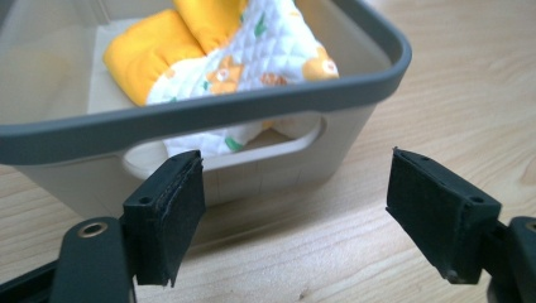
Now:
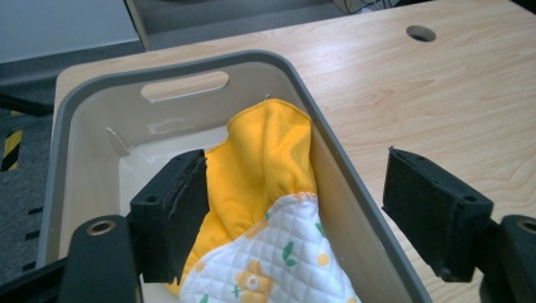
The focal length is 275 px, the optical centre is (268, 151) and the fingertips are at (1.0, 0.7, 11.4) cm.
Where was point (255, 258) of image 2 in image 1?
[228, 54]
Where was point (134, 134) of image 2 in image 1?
[119, 8]
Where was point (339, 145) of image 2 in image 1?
out of view
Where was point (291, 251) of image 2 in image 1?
[263, 20]
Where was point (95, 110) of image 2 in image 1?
out of view
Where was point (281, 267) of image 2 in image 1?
[252, 44]
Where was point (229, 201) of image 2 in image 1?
[204, 23]
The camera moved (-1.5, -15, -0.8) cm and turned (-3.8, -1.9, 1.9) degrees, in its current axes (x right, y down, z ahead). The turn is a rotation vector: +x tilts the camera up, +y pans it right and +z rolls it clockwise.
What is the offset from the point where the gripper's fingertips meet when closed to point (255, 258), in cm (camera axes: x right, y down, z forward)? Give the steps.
Same point in image 1: (228, 54)
Lens distortion: small
Without the rotation = (228, 54) rotated by (3.8, 1.9, -1.9) degrees = (233, 35)
Parallax in y = 35 − 258 = -223 px
Pixels from centre = 35 − 151 = -116 px
Depth = (focal length × move down − pixels from centre × move ahead) ÷ parallax = (275 × (-15) − (-116) × (-0.8)) ÷ (-223) = (-4125 − 92.8) ÷ (-223) = -4217.8 ÷ (-223) = 18.9 cm
Right of the camera = (x − centre x) × depth ÷ focal length = (255 − 268) × 18.9 ÷ 275 = -0.9 cm
Down from the camera = (y − centre y) × depth ÷ focal length = (258 − 151) × 18.9 ÷ 275 = 7.4 cm
From the fingertips = (right, down, depth) − fingertips = (-0.9, 7.4, 18.9) − (1.0, 0.7, 11.4) = (-1.9, 6.7, 7.5) cm
Would the fingertips close on that exact spot? no
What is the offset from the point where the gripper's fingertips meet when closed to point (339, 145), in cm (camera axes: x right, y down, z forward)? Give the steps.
Same point in image 1: out of view, so can't triangulate
Depth by eye ≈ 20.2 cm
Right of the camera = (x − centre x) × depth ÷ focal length = (339 − 268) × 20.2 ÷ 275 = 5.2 cm
Down from the camera = (y − centre y) × depth ÷ focal length = (145 − 151) × 20.2 ÷ 275 = -0.4 cm
From the fingertips = (right, down, depth) − fingertips = (5.2, -0.4, 20.2) − (1.0, 0.7, 11.4) = (4.2, -1.1, 8.8) cm
Would the fingertips close on that exact spot? no
